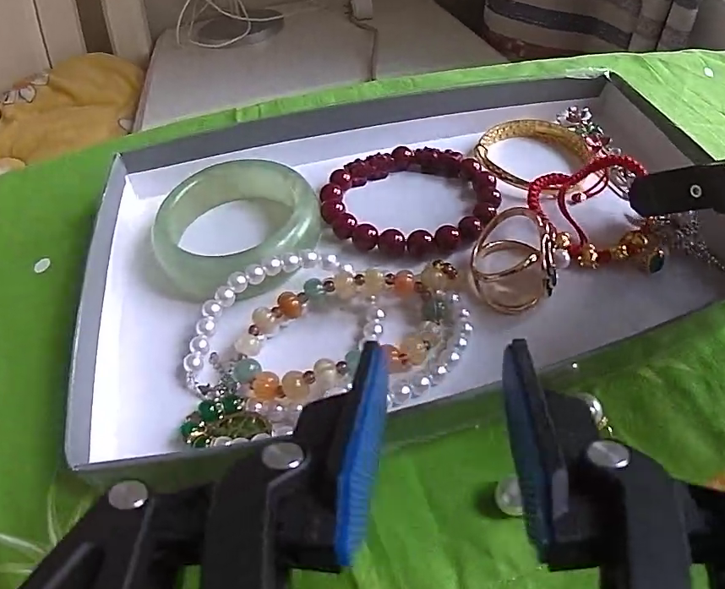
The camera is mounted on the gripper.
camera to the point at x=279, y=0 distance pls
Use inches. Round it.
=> 34 in.
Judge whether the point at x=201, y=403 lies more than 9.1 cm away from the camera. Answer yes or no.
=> Yes.
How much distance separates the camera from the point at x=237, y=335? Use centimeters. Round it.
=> 19 cm.
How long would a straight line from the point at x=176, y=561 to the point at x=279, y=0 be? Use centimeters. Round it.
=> 100 cm.
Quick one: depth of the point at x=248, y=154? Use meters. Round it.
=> 0.26 m.
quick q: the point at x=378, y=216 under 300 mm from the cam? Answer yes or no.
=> Yes.
